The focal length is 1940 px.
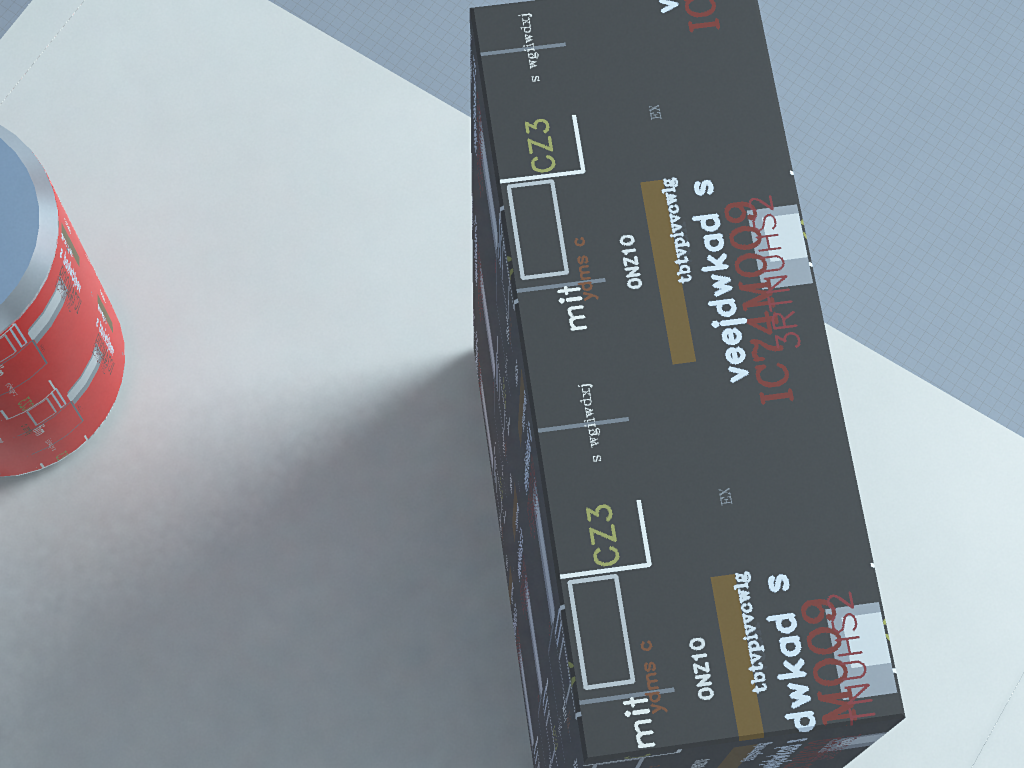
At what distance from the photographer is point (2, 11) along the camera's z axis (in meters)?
1.973

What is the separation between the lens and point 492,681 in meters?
0.580

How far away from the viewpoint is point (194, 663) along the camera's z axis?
580 millimetres

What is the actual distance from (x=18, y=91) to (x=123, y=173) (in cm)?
4.7

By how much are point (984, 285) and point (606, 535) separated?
1.582 m

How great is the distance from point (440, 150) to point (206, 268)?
0.280 feet

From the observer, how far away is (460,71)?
1958mm

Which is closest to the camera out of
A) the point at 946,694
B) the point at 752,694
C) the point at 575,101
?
the point at 752,694

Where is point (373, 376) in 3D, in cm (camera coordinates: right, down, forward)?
(-4.3, -0.2, 61.1)

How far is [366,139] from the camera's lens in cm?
63.8

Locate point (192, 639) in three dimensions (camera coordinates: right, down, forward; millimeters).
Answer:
(-96, 77, 583)

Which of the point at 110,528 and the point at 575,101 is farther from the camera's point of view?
the point at 110,528

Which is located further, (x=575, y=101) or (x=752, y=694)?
(x=575, y=101)

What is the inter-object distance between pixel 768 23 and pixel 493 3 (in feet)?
0.922

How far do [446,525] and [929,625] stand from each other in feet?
0.490

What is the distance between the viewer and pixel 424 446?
0.603 meters

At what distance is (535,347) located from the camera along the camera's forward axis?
1.276ft

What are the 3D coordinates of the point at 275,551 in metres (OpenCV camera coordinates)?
(-0.072, 0.051, 0.592)

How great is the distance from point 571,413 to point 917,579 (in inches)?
9.51

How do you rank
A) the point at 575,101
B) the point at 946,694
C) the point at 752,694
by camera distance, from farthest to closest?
the point at 946,694
the point at 575,101
the point at 752,694

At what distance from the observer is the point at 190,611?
585 millimetres

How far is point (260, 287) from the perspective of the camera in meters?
0.620

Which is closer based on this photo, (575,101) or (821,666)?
(821,666)
